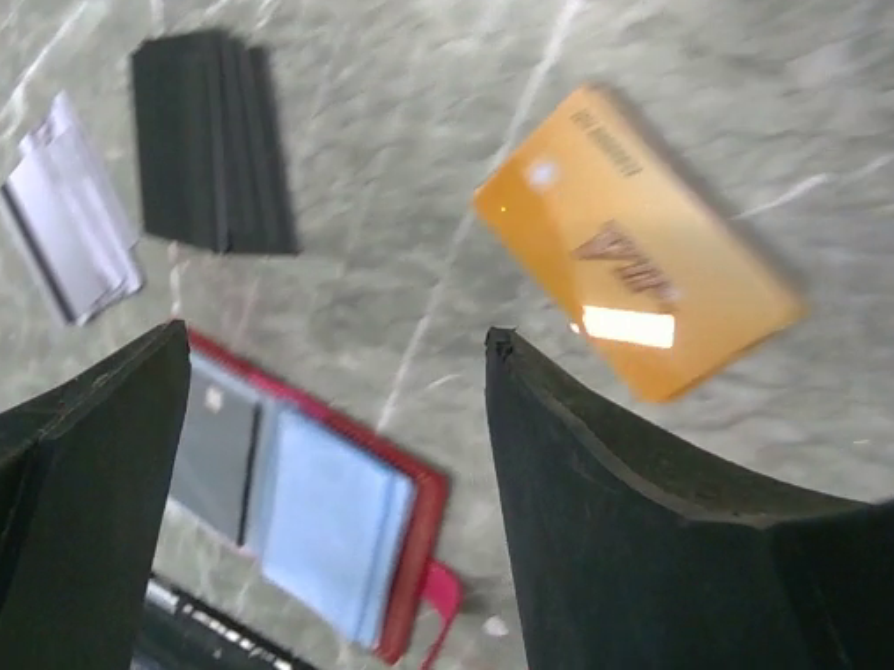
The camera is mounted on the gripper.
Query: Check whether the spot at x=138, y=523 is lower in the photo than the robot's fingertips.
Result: Yes.
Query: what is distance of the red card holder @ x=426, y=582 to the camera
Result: ~31.5 cm.
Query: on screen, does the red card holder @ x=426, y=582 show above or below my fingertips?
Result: Below.
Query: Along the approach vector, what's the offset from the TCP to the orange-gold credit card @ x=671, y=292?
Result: ~5.1 cm.
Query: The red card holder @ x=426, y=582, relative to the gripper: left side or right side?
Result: Right.
